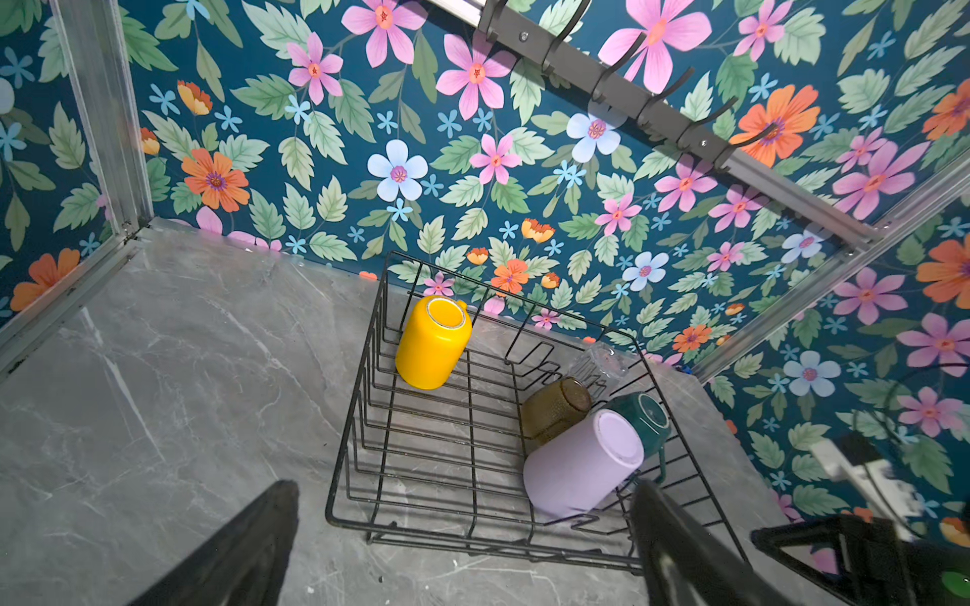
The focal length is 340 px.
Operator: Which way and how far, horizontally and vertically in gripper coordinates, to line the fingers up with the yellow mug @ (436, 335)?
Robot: 31 mm to the left, then 122 mm down
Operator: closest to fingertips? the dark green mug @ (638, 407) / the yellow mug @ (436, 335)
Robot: yellow mug
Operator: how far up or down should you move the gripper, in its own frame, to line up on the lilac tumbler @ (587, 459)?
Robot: 200 mm down
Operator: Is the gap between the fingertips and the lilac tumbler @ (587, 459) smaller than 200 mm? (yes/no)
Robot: No
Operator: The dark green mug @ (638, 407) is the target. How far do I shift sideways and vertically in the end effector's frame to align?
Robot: 224 mm to the right, then 210 mm down
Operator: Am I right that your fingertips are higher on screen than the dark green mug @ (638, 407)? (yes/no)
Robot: No
